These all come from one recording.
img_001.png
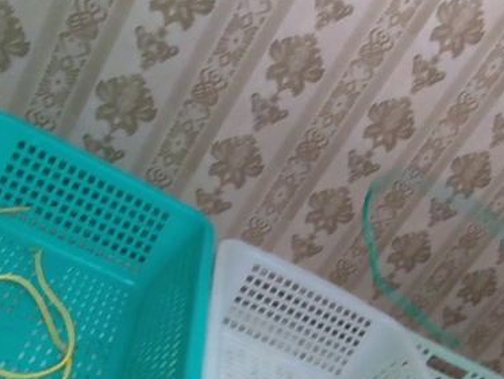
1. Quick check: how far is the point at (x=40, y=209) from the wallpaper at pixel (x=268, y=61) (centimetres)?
29.0
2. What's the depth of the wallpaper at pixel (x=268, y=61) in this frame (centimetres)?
59.9
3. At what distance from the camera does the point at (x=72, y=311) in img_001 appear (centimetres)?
50.5
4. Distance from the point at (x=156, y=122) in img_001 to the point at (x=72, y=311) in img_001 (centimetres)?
22.9
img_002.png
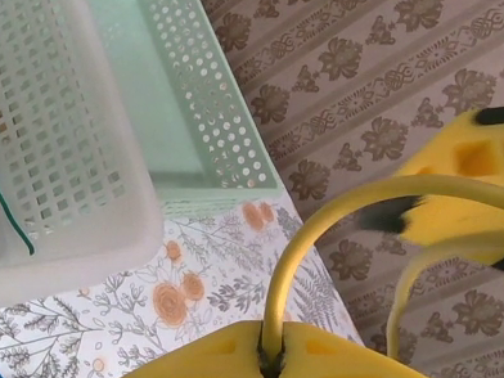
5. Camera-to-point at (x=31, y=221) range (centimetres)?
34.2
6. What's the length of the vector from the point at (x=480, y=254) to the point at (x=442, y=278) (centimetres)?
60.9
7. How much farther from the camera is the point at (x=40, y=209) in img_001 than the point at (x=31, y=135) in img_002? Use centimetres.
22.1
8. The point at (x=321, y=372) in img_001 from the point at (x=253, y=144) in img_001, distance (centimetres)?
28.6
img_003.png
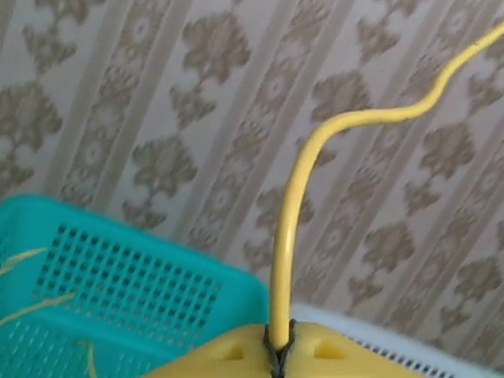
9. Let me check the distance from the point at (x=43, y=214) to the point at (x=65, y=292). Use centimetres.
8.0
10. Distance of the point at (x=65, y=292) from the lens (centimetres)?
50.9
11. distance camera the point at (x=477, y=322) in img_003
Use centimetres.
69.9
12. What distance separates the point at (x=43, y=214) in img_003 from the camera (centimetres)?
48.4
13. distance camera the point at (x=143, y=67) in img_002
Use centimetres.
58.6
